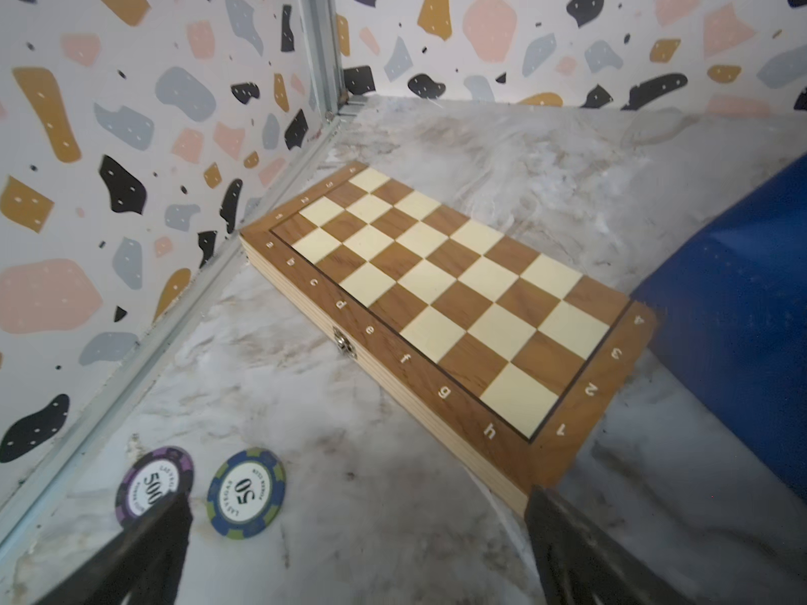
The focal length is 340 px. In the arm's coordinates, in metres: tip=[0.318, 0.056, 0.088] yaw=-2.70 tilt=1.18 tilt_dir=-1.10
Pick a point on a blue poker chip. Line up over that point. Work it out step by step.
Blue poker chip: at (246, 492)
Where the gripper would land: (372, 551)
Gap right in the image ≈ -0.064 m
Gap up in the image ≈ 0.025 m
Image right, in the arm's axes = (cos(yaw), sin(yaw)) = (cos(-2.70), sin(-2.70)) = (-0.904, -0.427)
Image up, in the arm's axes = (-sin(yaw), cos(yaw)) = (0.427, -0.904)
Move = gap right · image right + gap up · image up = -0.064 · (-0.904, -0.427) + 0.025 · (0.427, -0.904) = (0.069, 0.005) m
Target = tip + move = (0.318, 0.056) + (0.069, 0.005) = (0.387, 0.061) m
Distance to move = √(0.069² + 0.005²) = 0.069 m
Lined up already (within 0.02 m)? 0.069 ≥ 0.02, so no
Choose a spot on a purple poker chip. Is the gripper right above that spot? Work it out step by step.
Purple poker chip: at (154, 484)
Where the gripper would land: (372, 551)
Gap right in the image ≈ -0.115 m
Gap up in the image ≈ 0.030 m
Image right, in the arm's axes = (cos(yaw), sin(yaw)) = (cos(-2.70), sin(-2.70)) = (-0.904, -0.427)
Image up, in the arm's axes = (-sin(yaw), cos(yaw)) = (0.427, -0.904)
Move = gap right · image right + gap up · image up = -0.115 · (-0.904, -0.427) + 0.030 · (0.427, -0.904) = (0.117, 0.022) m
Target = tip + move = (0.318, 0.056) + (0.117, 0.022) = (0.435, 0.078) m
Distance to move = √(0.117² + 0.022²) = 0.119 m
Lined up (within 0.02 m)? 0.119 ≥ 0.02, so no
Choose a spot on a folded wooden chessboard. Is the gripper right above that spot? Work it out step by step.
Folded wooden chessboard: at (448, 299)
Where the gripper would land: (372, 551)
Gap right in the image ≈ 0.048 m
Gap up in the image ≈ 0.109 m
Image right, in the arm's axes = (cos(yaw), sin(yaw)) = (cos(-2.70), sin(-2.70)) = (-0.904, -0.427)
Image up, in the arm's axes = (-sin(yaw), cos(yaw)) = (0.427, -0.904)
Move = gap right · image right + gap up · image up = 0.048 · (-0.904, -0.427) + 0.109 · (0.427, -0.904) = (0.003, -0.119) m
Target = tip + move = (0.318, 0.056) + (0.003, -0.119) = (0.321, -0.063) m
Distance to move = √(0.003² + (-0.119)²) = 0.119 m
Lined up (within 0.02 m)? 0.119 ≥ 0.02, so no
